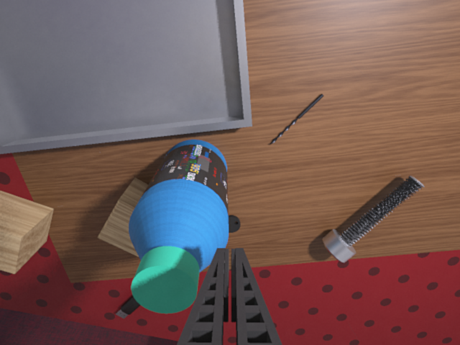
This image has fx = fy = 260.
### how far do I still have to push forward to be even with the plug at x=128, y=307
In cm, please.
13.2 cm.

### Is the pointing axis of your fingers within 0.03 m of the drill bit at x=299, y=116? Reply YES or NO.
NO

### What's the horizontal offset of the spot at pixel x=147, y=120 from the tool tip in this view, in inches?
My estimate is 2.8 in to the left.

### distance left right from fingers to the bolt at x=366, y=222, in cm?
I'd say 13.1 cm to the right.

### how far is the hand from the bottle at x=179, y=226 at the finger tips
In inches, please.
About 1.4 in from the bottle at x=179, y=226.

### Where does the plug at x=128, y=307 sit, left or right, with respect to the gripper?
Easy: left.

